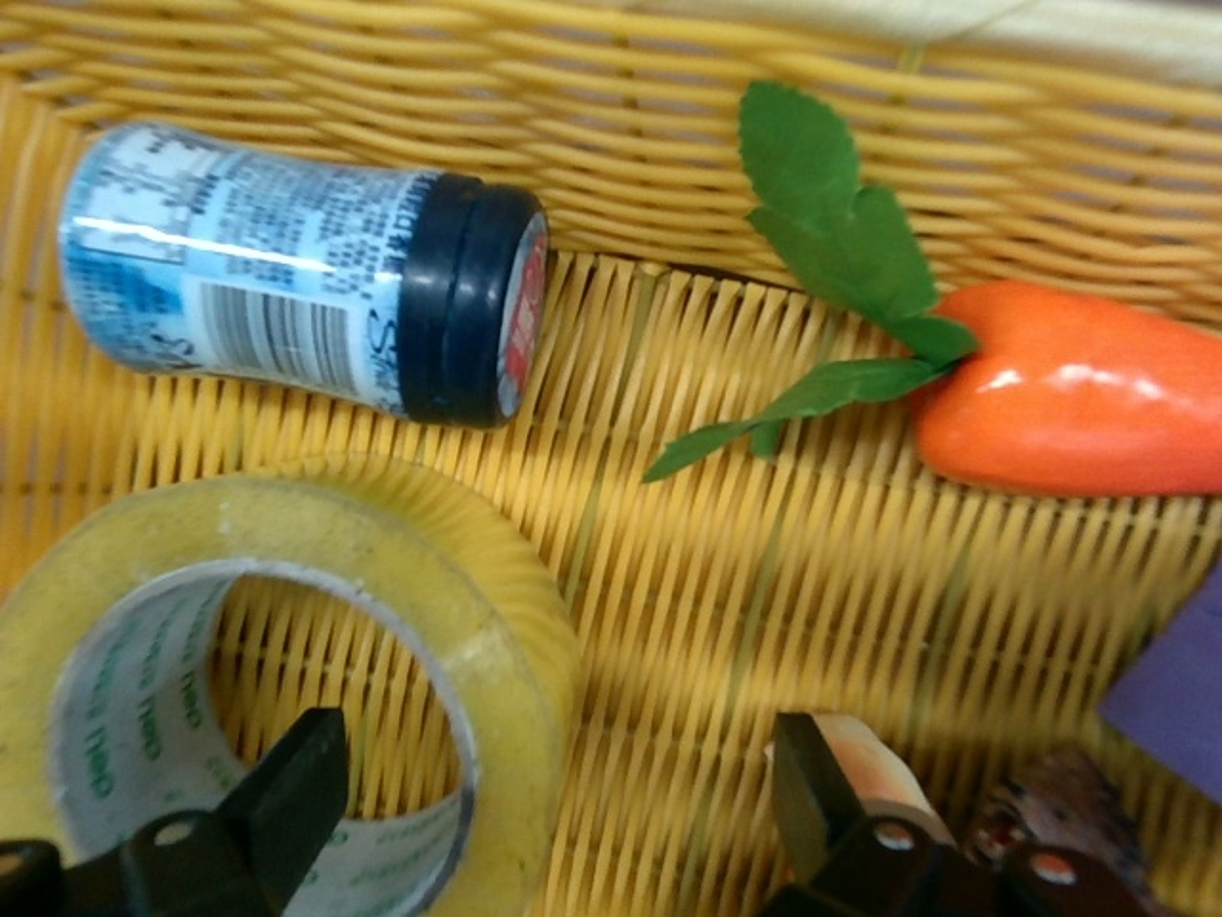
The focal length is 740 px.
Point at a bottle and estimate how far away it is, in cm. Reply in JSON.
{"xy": [287, 266], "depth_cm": 12.6}
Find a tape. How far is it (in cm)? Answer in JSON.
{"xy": [501, 640], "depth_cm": 13.6}
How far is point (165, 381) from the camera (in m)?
0.180
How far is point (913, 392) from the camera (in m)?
0.154
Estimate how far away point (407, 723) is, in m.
0.188
